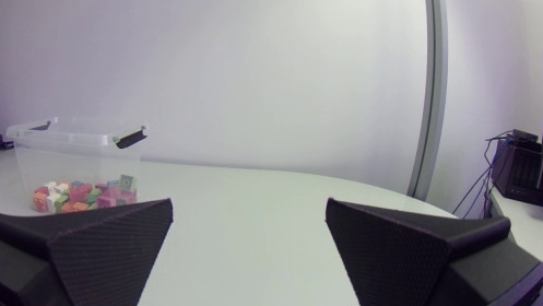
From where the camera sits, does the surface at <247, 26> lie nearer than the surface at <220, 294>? no
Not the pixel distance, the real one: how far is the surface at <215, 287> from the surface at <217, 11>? ~75.0 cm
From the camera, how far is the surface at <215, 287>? ~29.1 cm
